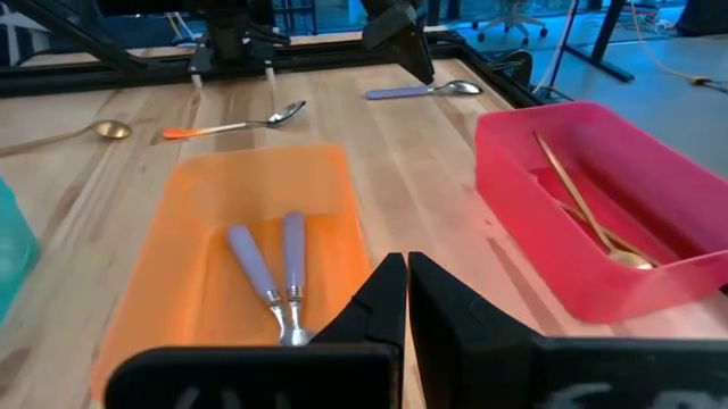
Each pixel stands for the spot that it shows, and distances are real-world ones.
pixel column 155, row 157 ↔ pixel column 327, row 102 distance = 22.0 cm.
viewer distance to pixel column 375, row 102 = 49.9 cm.
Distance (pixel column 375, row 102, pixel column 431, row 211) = 22.5 cm.
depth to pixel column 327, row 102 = 50.0 cm.
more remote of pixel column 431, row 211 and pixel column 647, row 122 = Pixel column 647, row 122.
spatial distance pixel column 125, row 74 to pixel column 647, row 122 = 266.2 cm.
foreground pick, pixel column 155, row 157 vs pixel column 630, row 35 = Pixel column 155, row 157.
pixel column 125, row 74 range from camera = 53.9 cm.
